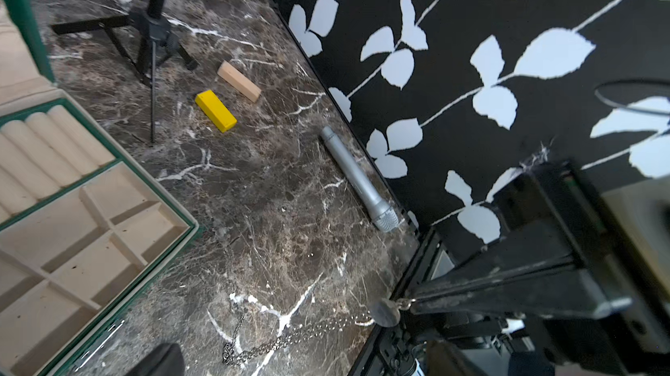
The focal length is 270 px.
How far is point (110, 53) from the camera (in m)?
0.349
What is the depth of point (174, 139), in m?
0.355
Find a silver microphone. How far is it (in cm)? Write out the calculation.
Position in the image: (384, 217)
Opposite edges: (328, 126), (391, 229)
Apparent span = sqrt((391 - 328)^2 + (229 - 126)^2) = 121 px
True span ≈ 23.4 cm
Distance from the camera = focal length * true span / apparent span = 270 * 23.4 / 121 = 52.2 cm
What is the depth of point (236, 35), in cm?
53.3
